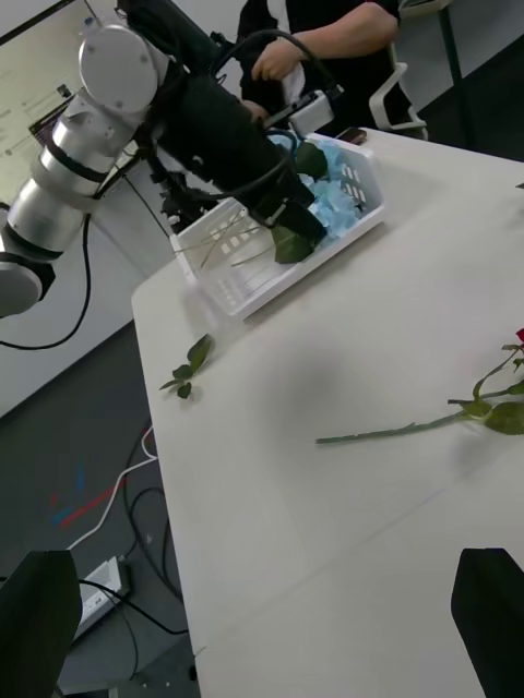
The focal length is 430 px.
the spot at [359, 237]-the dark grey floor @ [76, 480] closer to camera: spot at [359, 237]
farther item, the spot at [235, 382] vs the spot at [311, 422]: spot at [235, 382]
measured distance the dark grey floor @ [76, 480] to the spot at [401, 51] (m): 2.8
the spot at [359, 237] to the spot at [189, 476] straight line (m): 0.5
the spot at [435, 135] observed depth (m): 2.4
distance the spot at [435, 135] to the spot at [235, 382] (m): 2.4
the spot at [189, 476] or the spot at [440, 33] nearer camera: spot at [189, 476]
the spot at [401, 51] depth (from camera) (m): 2.4
